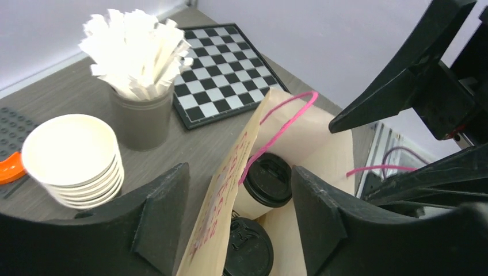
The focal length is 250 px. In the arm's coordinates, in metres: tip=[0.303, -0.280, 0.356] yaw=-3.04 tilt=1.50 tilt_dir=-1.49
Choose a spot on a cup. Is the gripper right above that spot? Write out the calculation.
Cup: pixel (143, 116)
Where the gripper would land: (185, 263)
Gap right in the image ~ -0.106 m
Gap up in the image ~ 0.195 m
Image right, in the arm's axes = (cos(yaw), sin(yaw)) = (cos(-3.04), sin(-3.04)) = (-0.995, -0.101)
Image up, in the arm's axes = (-sin(yaw), cos(yaw)) = (0.101, -0.995)
Move = gap right * image right + gap up * image up = -0.106 * (-0.995, -0.101) + 0.195 * (0.101, -0.995) = (0.125, -0.183) m
Target = tip + move = (0.303, -0.280) + (0.125, -0.183) = (0.428, -0.463) m
Length of the move = sqrt(0.125**2 + (-0.183)**2) = 0.222 m
Lined up (within 0.02 m)? 0.222 >= 0.02, so no
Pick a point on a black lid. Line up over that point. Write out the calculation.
Black lid: pixel (266, 182)
Where the gripper would land: (185, 263)
Gap right in the image ~ 0.092 m
Gap up in the image ~ 0.089 m
Image right, in the arm's axes = (cos(yaw), sin(yaw)) = (cos(-3.04), sin(-3.04)) = (-0.995, -0.101)
Image up, in the arm's axes = (-sin(yaw), cos(yaw)) = (0.101, -0.995)
Move = gap right * image right + gap up * image up = 0.092 * (-0.995, -0.101) + 0.089 * (0.101, -0.995) = (-0.083, -0.098) m
Target = tip + move = (0.303, -0.280) + (-0.083, -0.098) = (0.220, -0.378) m
Length of the move = sqrt((-0.083)**2 + (-0.098)**2) = 0.128 m
Lined up already (within 0.02 m)? 0.128 >= 0.02, so no
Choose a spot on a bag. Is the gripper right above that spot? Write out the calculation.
Bag: pixel (300, 141)
Where the gripper would land: (185, 263)
Gap right in the image ~ 0.125 m
Gap up in the image ~ 0.133 m
Image right, in the arm's axes = (cos(yaw), sin(yaw)) = (cos(-3.04), sin(-3.04)) = (-0.995, -0.101)
Image up, in the arm's axes = (-sin(yaw), cos(yaw)) = (0.101, -0.995)
Move = gap right * image right + gap up * image up = 0.125 * (-0.995, -0.101) + 0.133 * (0.101, -0.995) = (-0.111, -0.145) m
Target = tip + move = (0.303, -0.280) + (-0.111, -0.145) = (0.192, -0.425) m
Length of the move = sqrt((-0.111)**2 + (-0.145)**2) = 0.183 m
Lined up (within 0.02 m)? 0.183 >= 0.02, so no
